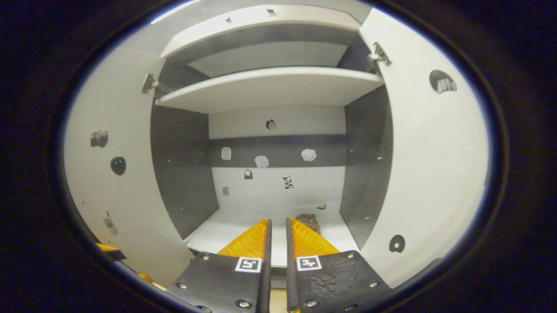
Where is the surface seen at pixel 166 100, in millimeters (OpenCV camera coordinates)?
(-247, -143, 224)

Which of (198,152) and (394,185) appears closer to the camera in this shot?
(394,185)

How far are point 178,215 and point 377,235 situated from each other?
462 mm

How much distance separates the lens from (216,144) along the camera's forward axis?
0.481 meters

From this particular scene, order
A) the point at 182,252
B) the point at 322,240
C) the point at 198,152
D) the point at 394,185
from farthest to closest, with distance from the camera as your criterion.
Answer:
the point at 198,152, the point at 182,252, the point at 394,185, the point at 322,240

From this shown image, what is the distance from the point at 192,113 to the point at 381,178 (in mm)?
527

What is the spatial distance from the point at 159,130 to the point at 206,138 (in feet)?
0.721

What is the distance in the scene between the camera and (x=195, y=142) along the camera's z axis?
0.401 m

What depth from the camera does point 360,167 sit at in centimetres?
31.6

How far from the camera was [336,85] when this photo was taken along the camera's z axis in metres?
0.226

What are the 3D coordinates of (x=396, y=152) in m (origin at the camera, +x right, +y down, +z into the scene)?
(0.173, -0.008, 0.159)

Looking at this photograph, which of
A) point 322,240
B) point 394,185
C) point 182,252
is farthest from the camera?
point 182,252

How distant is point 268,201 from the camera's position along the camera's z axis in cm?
49.3

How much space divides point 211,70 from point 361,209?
655mm

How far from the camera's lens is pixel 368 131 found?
0.869ft

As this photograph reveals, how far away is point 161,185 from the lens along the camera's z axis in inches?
9.88

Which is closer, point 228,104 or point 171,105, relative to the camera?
point 171,105

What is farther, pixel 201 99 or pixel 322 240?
pixel 201 99

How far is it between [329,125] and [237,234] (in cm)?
48.1

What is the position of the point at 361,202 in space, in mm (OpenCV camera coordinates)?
(205, 127, 294)

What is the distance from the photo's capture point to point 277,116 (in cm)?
44.5

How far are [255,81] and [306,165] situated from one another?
32.8 cm

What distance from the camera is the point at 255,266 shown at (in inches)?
2.30
